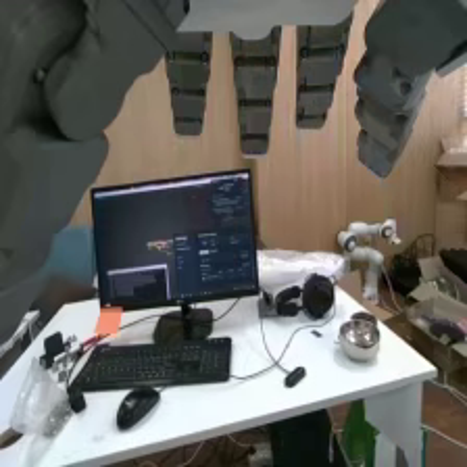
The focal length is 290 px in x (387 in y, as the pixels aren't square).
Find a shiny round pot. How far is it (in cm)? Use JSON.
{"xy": [359, 336], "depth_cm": 78.6}
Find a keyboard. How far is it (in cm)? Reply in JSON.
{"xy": [157, 363], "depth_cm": 81.2}
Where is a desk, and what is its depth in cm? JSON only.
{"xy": [311, 370], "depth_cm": 76.1}
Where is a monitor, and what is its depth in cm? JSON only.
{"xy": [176, 244], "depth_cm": 95.3}
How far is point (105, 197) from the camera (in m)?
0.94
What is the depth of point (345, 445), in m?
1.27
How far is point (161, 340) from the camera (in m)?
0.91
